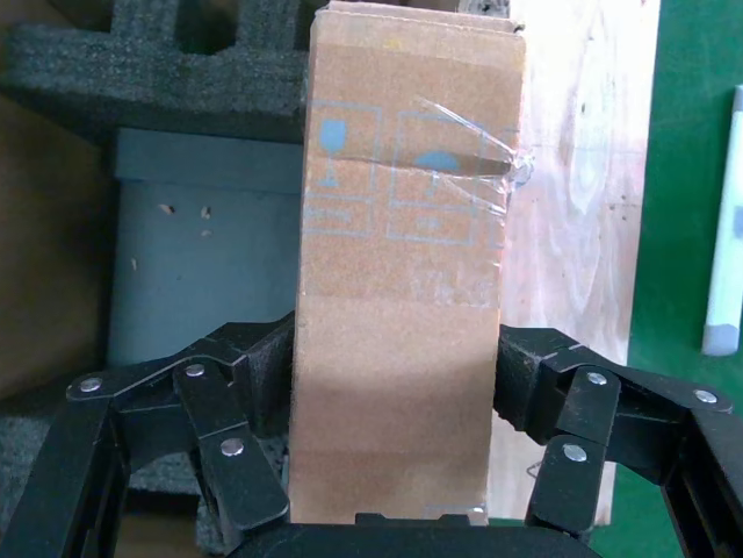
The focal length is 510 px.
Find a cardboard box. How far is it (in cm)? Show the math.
Pixel: (406, 169)
Opposite edges: (300, 261), (499, 271)
Apparent size = sqrt((499 - 300)^2 + (271 - 261)^2) = 199 px
Real size: about 4.9 cm
Distance from the camera = focal length * real size / apparent size = 510 * 4.9 / 199 = 12.6 cm
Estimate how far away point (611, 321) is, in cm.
37.7
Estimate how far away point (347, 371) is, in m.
0.124
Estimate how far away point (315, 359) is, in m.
0.124
